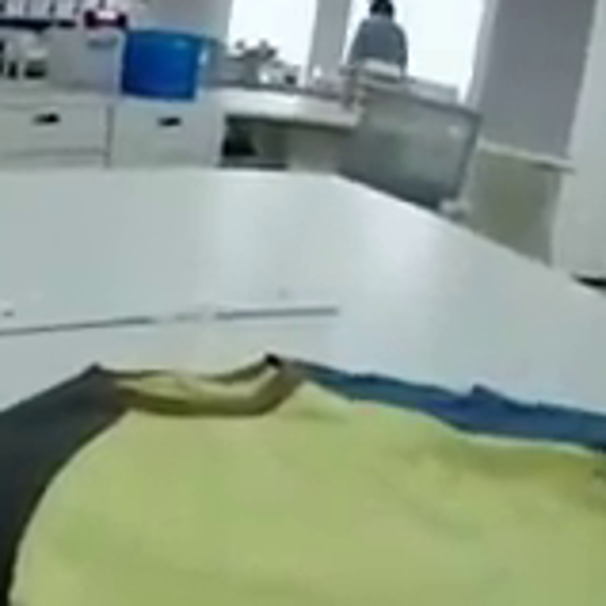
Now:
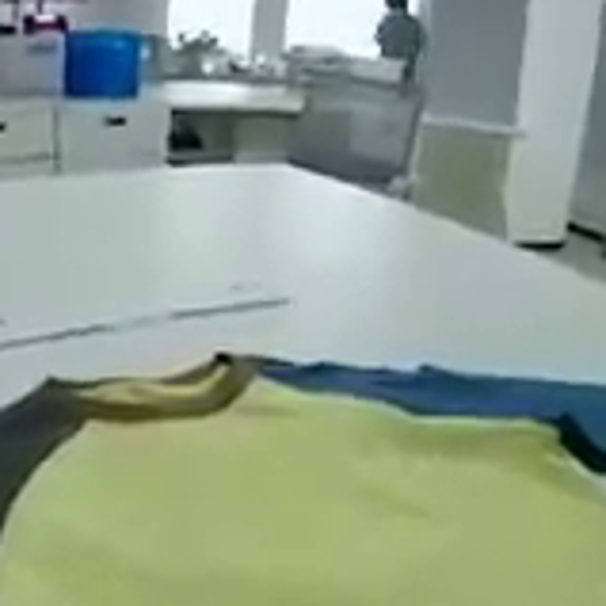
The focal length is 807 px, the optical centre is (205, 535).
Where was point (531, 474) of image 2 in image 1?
[578, 502]
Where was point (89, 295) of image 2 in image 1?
[137, 287]
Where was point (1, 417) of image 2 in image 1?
[41, 400]
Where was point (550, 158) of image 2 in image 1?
[600, 194]
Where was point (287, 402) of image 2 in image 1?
[335, 409]
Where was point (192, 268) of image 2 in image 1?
[242, 270]
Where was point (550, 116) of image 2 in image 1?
[602, 152]
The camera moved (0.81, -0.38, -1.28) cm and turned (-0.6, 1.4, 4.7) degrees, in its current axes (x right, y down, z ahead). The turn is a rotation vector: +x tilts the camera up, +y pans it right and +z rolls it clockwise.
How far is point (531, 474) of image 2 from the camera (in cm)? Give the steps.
In image 1: (578, 502)
Lens distortion: too large to triangulate
Depth ≈ 42.4 cm
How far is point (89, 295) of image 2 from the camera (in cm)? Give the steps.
In image 1: (137, 287)
Lens distortion: too large to triangulate
Depth ≈ 63.2 cm
